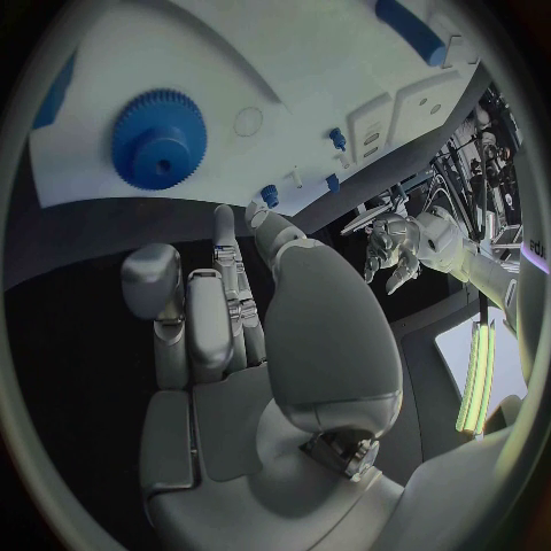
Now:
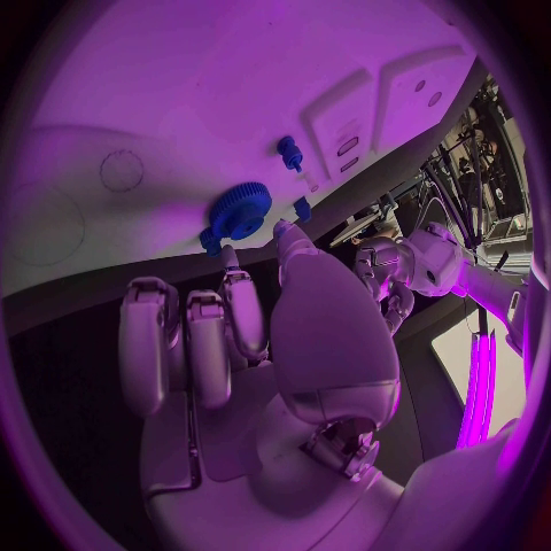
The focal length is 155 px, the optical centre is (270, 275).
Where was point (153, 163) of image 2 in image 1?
[265, 124]
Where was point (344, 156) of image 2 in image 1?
[368, 146]
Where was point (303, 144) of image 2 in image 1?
[346, 134]
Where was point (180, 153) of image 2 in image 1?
[281, 123]
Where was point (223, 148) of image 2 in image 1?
[302, 128]
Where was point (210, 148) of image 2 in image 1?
[297, 126]
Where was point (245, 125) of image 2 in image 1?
[318, 117]
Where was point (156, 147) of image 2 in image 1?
[272, 115]
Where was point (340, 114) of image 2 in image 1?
[370, 119]
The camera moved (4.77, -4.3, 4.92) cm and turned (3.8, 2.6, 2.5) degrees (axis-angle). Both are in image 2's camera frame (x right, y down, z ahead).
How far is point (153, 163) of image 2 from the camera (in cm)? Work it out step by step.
Match in image 1: (265, 124)
Lens distortion: too large to triangulate
Estimated depth ≈ 5.8 cm
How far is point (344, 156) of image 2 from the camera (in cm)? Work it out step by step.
Match in image 1: (368, 146)
Lens distortion: too large to triangulate
Estimated depth ≈ 12.8 cm
